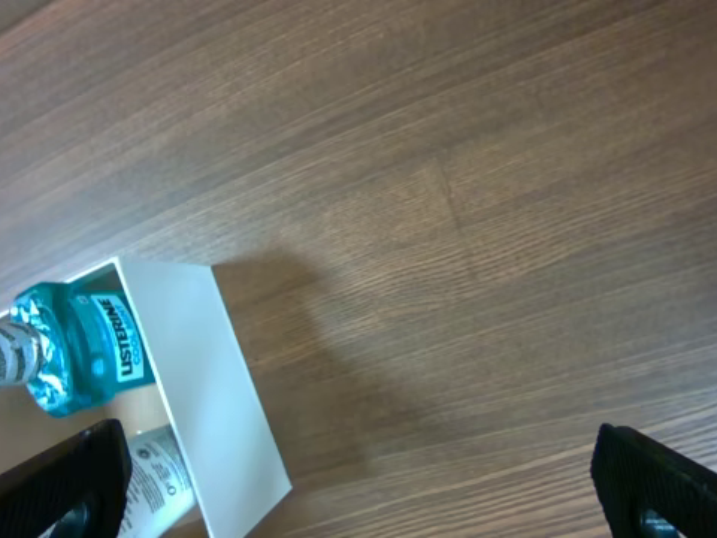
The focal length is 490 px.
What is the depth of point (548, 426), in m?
0.325
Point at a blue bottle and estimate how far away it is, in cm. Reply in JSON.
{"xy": [64, 350], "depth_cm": 25.9}
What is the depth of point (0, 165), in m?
0.444
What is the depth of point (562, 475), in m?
0.321
